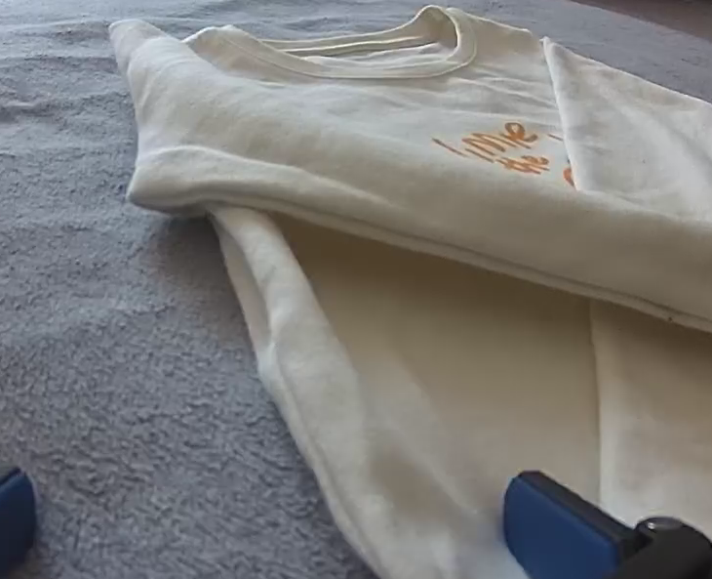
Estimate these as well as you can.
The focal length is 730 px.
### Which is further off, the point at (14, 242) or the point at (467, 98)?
The point at (467, 98).

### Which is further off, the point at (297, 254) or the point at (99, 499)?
The point at (297, 254).

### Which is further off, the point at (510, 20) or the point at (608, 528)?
The point at (510, 20).

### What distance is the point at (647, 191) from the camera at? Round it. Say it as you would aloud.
Twenty-nine centimetres.

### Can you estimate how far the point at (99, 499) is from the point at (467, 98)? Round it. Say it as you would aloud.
Twenty-eight centimetres.

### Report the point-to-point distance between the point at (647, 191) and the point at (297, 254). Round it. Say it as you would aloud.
Seventeen centimetres.

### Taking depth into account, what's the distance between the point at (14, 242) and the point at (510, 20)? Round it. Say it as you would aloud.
Forty-six centimetres.

